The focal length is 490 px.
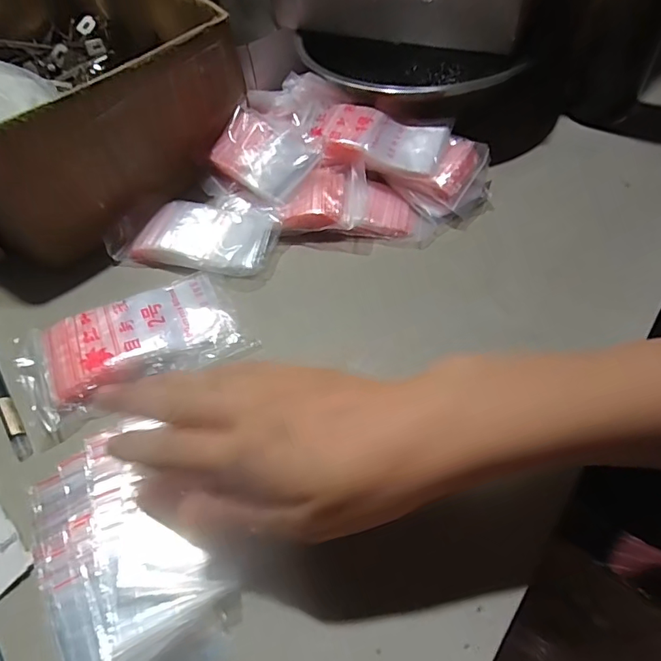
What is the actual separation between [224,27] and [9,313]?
0.30m

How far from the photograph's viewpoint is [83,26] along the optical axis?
0.58 meters

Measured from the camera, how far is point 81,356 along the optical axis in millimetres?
332

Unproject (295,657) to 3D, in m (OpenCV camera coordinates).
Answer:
(-0.017, 0.157, 0.235)

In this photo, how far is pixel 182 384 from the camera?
0.858ft

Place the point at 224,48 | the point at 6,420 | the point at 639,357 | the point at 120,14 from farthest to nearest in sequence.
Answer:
the point at 120,14 → the point at 224,48 → the point at 6,420 → the point at 639,357

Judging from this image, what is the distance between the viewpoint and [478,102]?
18.95 inches

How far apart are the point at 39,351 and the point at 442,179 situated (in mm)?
336

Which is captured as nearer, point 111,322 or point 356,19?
point 111,322

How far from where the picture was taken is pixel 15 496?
0.30m

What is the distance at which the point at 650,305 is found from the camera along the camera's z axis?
13.38 inches

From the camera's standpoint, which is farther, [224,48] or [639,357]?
[224,48]

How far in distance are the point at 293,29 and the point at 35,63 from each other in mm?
287

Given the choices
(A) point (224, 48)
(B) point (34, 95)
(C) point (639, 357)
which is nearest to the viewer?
(C) point (639, 357)

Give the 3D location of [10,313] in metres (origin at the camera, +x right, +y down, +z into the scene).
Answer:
(-0.250, -0.013, 0.383)

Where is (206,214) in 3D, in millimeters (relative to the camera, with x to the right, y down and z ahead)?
(-105, -98, 414)

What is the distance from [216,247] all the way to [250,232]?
30 mm

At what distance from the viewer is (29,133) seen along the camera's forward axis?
1.133 ft

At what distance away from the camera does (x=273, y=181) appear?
414 mm

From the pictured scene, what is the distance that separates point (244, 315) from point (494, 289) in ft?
0.61

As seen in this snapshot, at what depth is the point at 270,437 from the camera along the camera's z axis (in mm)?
209

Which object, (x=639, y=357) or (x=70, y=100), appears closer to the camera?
(x=639, y=357)

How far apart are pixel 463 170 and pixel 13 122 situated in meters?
0.34
